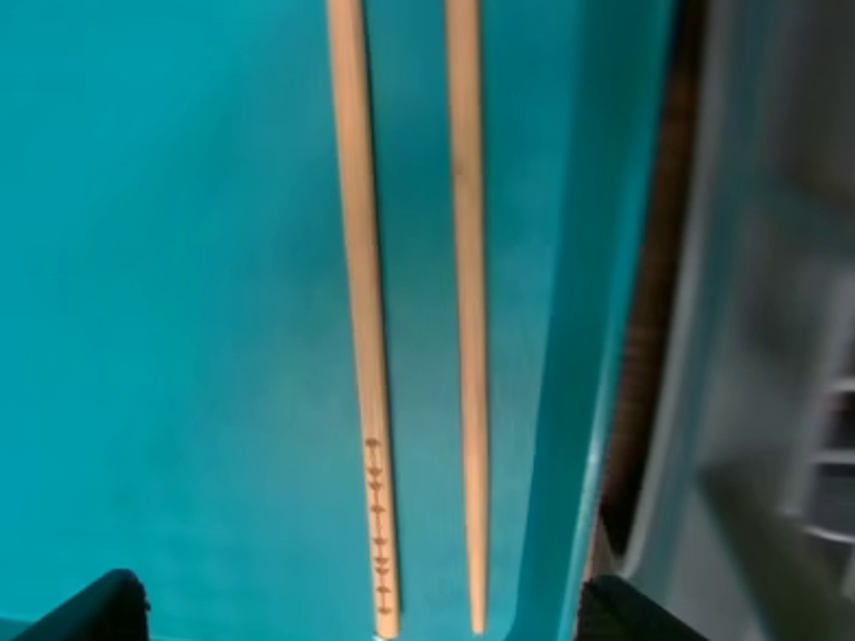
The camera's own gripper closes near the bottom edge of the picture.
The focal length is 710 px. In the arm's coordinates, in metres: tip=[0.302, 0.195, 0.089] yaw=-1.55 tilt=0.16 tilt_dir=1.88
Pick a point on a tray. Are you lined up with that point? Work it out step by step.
Tray: at (18, 147)
Spot straight below the gripper: (416, 333)
Gap right in the picture ≈ -0.098 m
Gap up in the picture ≈ 0.041 m
Picture right, in the arm's axes = (cos(yaw), sin(yaw)) = (cos(-1.55), sin(-1.55)) = (0.021, -1.000)
Picture up, in the arm's axes = (-sin(yaw), cos(yaw)) = (1.000, 0.021)
Move = gap right × picture right + gap up × picture up = -0.098 × (0.021, -1.000) + 0.041 × (1.000, 0.021) = (0.039, 0.099) m
Goal = tip + move = (0.302, 0.195) + (0.039, 0.099) = (0.341, 0.294) m
Length of the move = √(0.039² + 0.099²) = 0.106 m
Lined up (within 0.02 m)? 0.106 ≥ 0.02, so no
